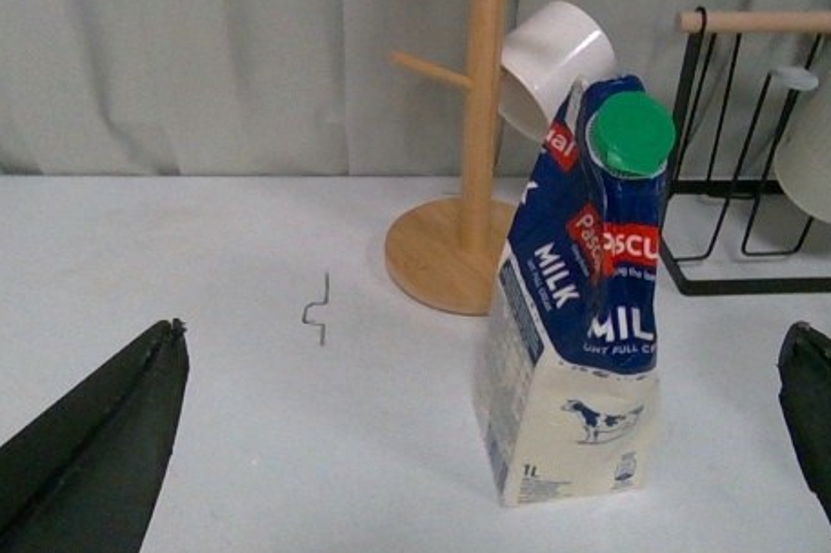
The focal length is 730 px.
To be level with the milk, the gripper must still advance 157 mm.
Measured against the claw, the milk lies right.
